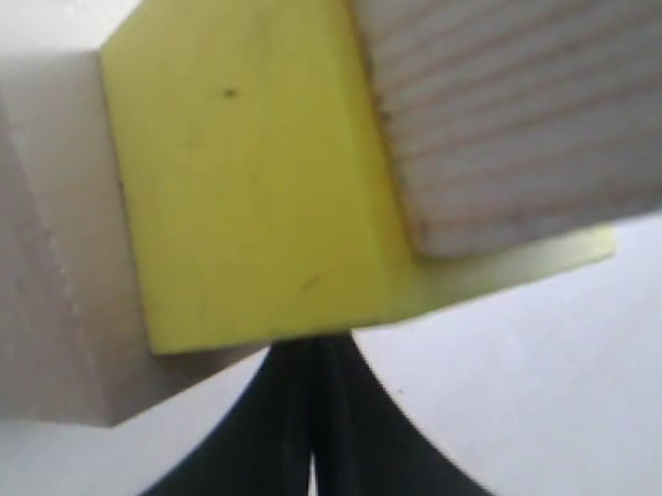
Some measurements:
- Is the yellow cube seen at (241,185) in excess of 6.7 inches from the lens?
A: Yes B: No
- B
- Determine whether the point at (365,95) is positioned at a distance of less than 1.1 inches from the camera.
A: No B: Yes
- A
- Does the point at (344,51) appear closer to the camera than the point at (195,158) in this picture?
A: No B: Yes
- B
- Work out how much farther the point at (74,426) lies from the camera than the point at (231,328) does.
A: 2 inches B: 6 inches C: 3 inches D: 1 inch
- C
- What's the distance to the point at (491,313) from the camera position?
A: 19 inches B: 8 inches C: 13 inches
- C
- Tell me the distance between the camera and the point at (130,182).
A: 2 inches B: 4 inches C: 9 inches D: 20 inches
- B
